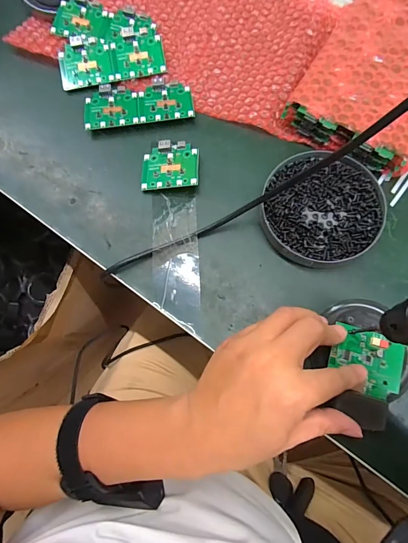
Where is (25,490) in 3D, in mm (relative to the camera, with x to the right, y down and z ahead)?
(-153, 188, 285)

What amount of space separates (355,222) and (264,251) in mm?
88

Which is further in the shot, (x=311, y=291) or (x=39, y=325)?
(x=39, y=325)

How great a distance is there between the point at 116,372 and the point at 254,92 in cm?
40.8

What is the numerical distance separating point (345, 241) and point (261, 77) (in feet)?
0.68

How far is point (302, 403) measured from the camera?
221 millimetres

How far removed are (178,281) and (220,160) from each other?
140 mm

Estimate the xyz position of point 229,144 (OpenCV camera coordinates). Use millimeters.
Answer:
(28, -137, 359)

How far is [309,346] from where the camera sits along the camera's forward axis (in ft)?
0.78

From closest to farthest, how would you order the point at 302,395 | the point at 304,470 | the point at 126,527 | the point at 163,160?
the point at 302,395 < the point at 126,527 < the point at 163,160 < the point at 304,470

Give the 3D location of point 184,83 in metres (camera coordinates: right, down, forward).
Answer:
(-0.021, -0.211, 0.373)

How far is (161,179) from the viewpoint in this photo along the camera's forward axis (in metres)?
0.34

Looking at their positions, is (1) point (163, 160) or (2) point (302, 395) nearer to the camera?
(2) point (302, 395)

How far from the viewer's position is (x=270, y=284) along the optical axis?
31.8 cm

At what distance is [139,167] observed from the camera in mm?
352

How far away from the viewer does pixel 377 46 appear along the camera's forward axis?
1.115ft

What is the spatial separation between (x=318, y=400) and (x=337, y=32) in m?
0.36

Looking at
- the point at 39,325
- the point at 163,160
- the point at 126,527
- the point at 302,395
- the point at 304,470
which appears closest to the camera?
the point at 302,395

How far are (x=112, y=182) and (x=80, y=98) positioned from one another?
116 mm

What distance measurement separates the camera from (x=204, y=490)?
331 mm

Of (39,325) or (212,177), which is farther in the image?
(39,325)

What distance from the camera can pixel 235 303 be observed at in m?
0.31

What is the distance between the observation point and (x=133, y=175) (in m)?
0.35
